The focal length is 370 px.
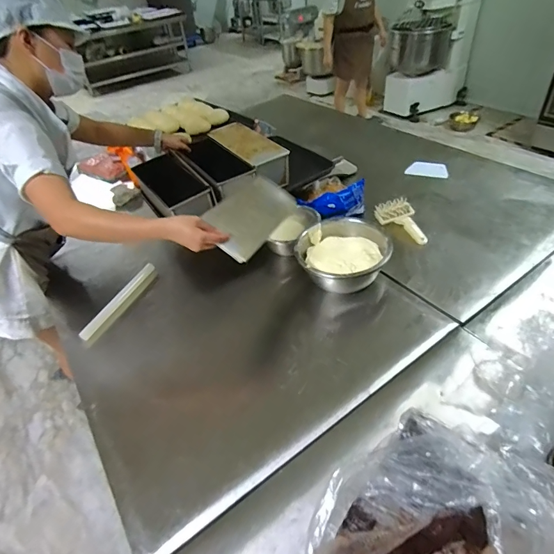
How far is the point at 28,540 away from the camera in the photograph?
1.361 m

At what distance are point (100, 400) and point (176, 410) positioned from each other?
17.3 cm

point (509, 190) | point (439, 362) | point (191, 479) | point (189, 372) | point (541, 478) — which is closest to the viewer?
point (541, 478)

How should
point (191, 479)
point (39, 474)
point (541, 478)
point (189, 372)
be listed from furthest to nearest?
point (39, 474), point (189, 372), point (191, 479), point (541, 478)

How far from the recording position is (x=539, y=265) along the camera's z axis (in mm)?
1019

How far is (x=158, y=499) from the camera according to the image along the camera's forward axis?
67.2cm

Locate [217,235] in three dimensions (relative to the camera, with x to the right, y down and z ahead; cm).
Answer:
(-12.3, -8.7, 77.6)

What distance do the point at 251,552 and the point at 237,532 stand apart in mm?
40

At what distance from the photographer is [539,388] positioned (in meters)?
0.680

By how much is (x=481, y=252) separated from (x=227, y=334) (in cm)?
77.8

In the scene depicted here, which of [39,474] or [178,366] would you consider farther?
[39,474]

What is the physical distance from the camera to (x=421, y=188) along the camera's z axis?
4.529 feet

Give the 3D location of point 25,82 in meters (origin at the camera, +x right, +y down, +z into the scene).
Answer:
(-0.619, -0.479, 0.918)

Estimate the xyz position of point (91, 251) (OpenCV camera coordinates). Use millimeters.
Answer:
(-653, -89, 1310)

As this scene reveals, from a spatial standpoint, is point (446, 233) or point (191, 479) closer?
point (191, 479)

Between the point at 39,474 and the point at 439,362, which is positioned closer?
the point at 439,362

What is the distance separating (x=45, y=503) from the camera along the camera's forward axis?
145.8 cm

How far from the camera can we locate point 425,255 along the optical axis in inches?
42.85

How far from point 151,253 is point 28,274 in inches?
14.13

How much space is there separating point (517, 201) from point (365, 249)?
599 mm

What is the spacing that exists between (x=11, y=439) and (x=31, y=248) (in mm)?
1135

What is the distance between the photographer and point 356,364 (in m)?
0.845

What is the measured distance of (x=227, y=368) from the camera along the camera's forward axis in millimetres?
1038
